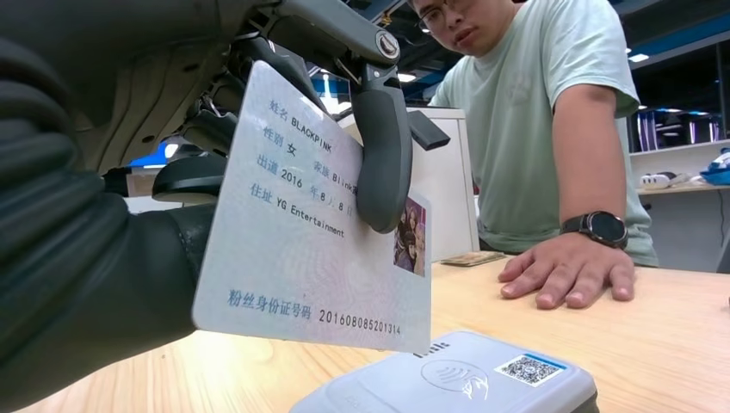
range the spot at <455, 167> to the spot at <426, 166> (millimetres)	58
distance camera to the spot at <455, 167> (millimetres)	588
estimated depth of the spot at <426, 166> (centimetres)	55.9
